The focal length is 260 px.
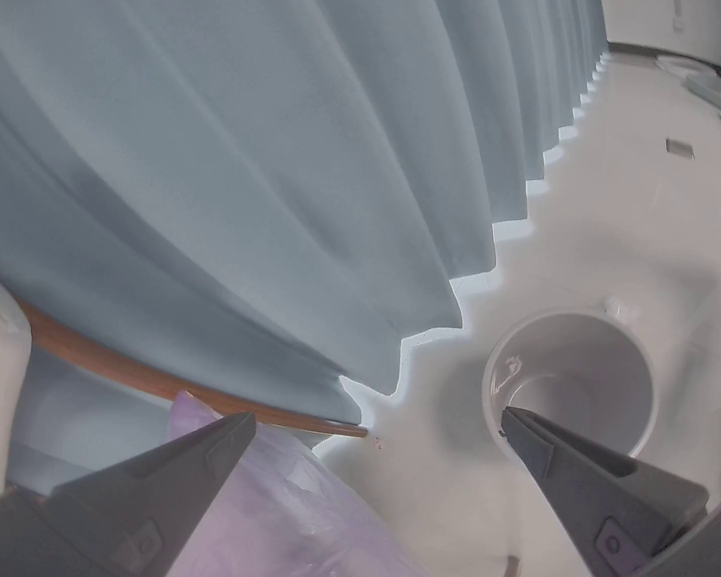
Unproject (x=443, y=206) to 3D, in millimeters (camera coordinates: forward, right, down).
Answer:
(400, 133, -132)

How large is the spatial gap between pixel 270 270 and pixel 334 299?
0.121 meters

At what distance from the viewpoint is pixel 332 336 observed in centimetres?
35.3

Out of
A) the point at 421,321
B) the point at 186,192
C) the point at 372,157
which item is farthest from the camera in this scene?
the point at 421,321

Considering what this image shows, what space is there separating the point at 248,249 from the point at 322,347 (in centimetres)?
15.4

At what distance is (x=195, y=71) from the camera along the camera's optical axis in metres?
0.176

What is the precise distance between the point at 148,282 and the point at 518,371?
49.3cm

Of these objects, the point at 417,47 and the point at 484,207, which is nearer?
the point at 417,47

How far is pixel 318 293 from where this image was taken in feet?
1.109

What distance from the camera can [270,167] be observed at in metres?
0.260

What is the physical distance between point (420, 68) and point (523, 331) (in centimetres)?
35.3

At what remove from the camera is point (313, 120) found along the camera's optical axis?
0.754 ft

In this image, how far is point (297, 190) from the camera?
0.932 feet

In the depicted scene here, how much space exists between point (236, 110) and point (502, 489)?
0.702 m

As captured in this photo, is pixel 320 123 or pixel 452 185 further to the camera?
pixel 452 185

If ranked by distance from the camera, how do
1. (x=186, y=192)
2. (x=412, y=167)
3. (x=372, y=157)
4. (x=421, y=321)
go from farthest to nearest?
(x=421, y=321) → (x=412, y=167) → (x=372, y=157) → (x=186, y=192)

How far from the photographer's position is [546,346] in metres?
0.320

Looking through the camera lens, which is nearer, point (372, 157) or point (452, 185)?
point (372, 157)

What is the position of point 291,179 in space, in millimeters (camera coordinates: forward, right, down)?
(273, -77, -120)

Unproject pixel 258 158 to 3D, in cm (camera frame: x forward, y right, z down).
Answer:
(25.1, -10.9, -13.7)

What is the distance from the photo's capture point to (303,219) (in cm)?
31.2

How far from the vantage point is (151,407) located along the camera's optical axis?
0.680ft

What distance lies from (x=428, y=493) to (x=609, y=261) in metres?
0.745
